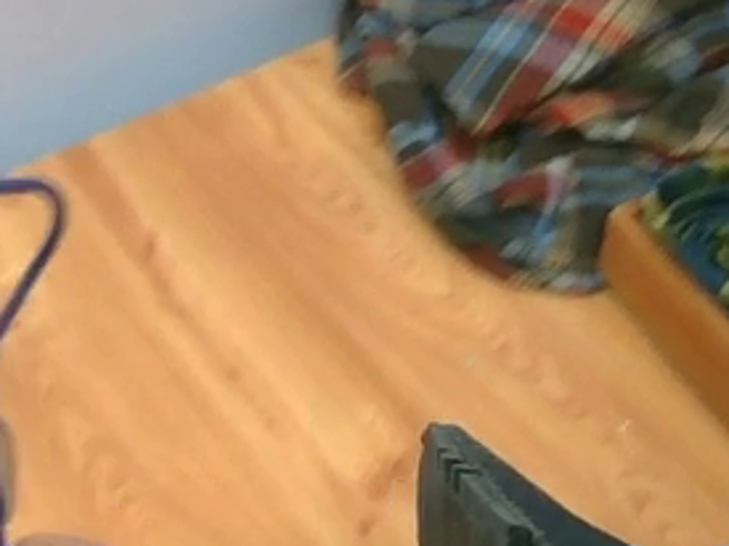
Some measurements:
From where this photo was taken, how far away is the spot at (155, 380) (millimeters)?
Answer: It's roughly 596 millimeters from the lens.
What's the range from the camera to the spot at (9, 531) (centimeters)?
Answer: 53.2 centimeters or so.
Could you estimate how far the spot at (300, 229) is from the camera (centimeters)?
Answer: Its depth is about 67.4 centimeters.
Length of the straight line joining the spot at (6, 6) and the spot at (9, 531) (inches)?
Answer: Around 13.3 inches, point to point.
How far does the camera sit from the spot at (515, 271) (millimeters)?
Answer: Approximately 641 millimeters.
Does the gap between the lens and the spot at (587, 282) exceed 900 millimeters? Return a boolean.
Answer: false
